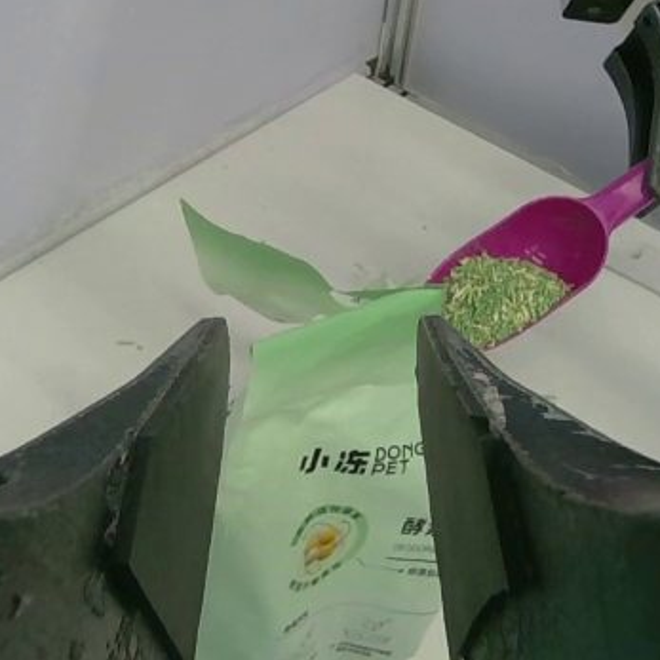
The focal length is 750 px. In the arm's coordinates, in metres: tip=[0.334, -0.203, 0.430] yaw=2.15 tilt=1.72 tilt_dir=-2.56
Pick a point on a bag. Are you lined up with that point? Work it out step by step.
Bag: pixel (341, 520)
Spot straight below the gripper: below the picture
Gap right in the picture ≈ 0.017 m
Gap up in the picture ≈ 0.070 m
Picture right, in the arm's axes = (cos(yaw), sin(yaw)) = (cos(2.15), sin(2.15)) = (-0.547, 0.837)
Picture up, in the arm's axes = (-sin(yaw), cos(yaw)) = (-0.837, -0.547)
Move = gap right × picture right + gap up × picture up = 0.017 × (-0.547, 0.837) + 0.070 × (-0.837, -0.547) = (-0.068, -0.024) m
New position = tip + move = (0.334, -0.203) + (-0.068, -0.024) = (0.266, -0.227) m
Length of the move = √((-0.068)² + (-0.024)²) = 0.072 m
Lined up (within 0.02 m)? 0.072 ≥ 0.02, so no
